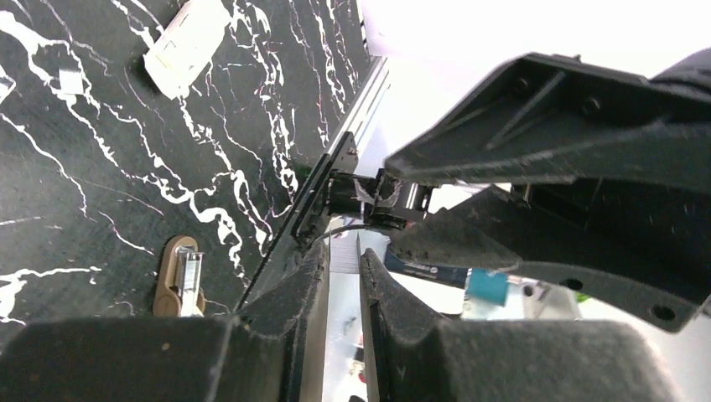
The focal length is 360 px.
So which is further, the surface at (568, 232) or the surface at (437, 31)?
surface at (437, 31)
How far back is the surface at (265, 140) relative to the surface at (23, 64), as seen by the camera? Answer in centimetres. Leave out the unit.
19.4
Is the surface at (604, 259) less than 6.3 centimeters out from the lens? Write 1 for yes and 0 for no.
0
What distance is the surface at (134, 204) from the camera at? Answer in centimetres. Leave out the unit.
24.5
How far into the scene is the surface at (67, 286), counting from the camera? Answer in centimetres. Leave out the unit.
21.2
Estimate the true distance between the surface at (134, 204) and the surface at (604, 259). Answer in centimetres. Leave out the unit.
27.1
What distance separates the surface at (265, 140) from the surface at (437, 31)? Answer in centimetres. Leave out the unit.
37.6
